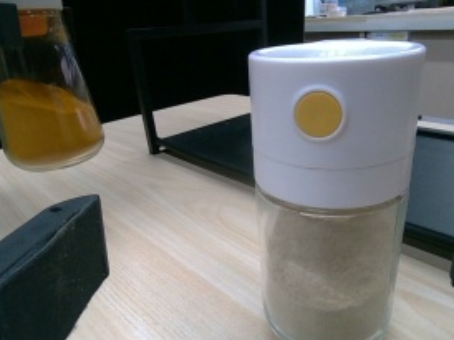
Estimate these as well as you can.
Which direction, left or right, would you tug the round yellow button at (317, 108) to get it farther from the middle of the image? Right.
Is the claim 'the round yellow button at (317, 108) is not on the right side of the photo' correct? No.
